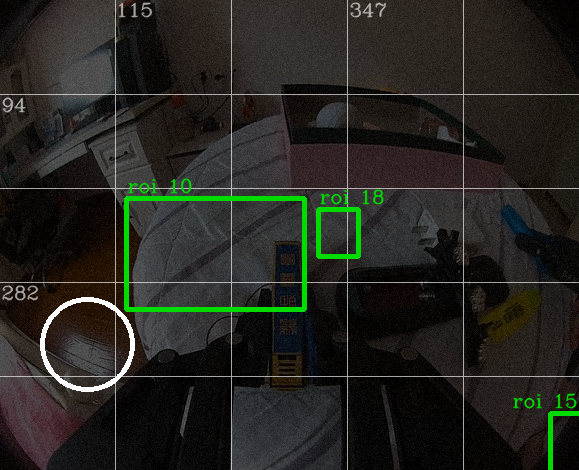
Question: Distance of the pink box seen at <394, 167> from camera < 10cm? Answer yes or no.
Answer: No.

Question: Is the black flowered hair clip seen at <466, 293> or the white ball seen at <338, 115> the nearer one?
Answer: The black flowered hair clip is nearer the lens.

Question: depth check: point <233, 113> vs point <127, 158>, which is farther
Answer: I'd go with point <233, 113>.

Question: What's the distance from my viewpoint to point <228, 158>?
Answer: Approximately 23.6cm.

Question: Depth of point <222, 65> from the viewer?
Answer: Point <222, 65> sits about 91.3cm away.

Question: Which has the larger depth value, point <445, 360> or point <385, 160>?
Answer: Point <385, 160> is deeper.

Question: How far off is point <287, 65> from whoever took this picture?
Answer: It's 94.5cm away.

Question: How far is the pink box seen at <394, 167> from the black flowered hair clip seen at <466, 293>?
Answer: About 13.0cm, straight-line.

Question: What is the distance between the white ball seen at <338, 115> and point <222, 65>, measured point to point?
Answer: Roughly 117.8cm.

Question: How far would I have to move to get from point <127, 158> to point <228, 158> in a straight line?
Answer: The distance is about 82.1cm.

